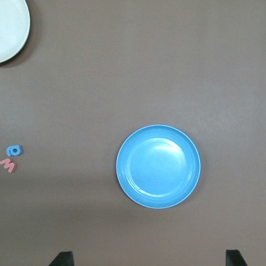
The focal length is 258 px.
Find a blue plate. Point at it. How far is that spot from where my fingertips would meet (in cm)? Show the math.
Where the fingertips would meet: pixel (150, 254), depth ≈ 16.4 cm
Blue plate: pixel (158, 165), depth ≈ 62.0 cm
Forward = object depth − fingertip depth = 62.0 − 16.4 = 45.6 cm
Right of the fingertips ≈ -1.1 cm
Down from the fingertips ≈ -4.7 cm
Distance = √(forward² + right² + down²) = √(45.6² + (-1.1)² + (-4.7)²) = 45.9 cm
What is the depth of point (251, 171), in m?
0.626
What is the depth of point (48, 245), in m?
0.630
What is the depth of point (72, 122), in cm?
61.4
